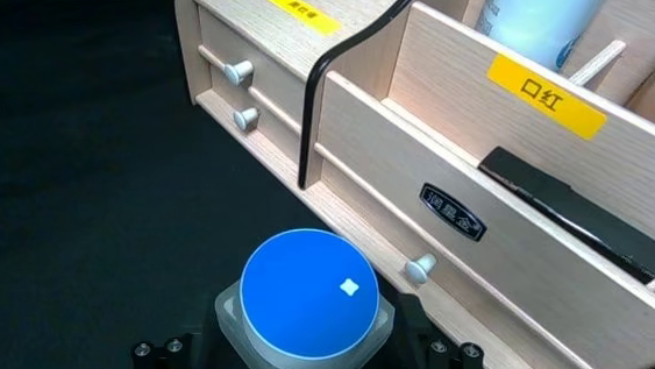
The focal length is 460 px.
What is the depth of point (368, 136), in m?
0.20
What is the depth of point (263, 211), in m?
0.27
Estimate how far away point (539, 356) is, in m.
0.19
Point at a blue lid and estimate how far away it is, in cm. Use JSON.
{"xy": [310, 286], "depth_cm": 17.6}
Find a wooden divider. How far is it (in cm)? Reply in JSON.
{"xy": [441, 83], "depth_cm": 22.9}
